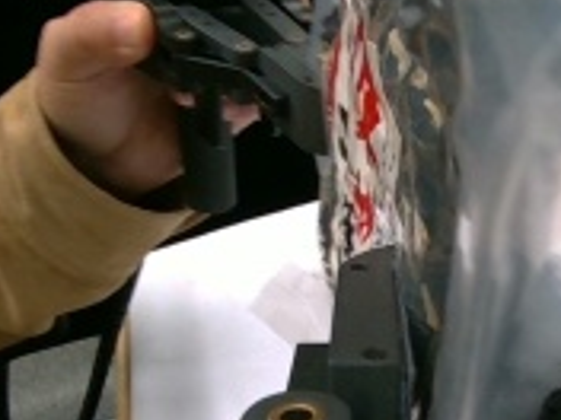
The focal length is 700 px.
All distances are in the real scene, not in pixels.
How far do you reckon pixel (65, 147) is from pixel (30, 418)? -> 139.7 centimetres
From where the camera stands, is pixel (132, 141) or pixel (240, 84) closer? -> pixel (240, 84)
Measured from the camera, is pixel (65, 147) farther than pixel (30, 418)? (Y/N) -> N
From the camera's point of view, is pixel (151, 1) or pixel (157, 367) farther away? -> pixel (157, 367)
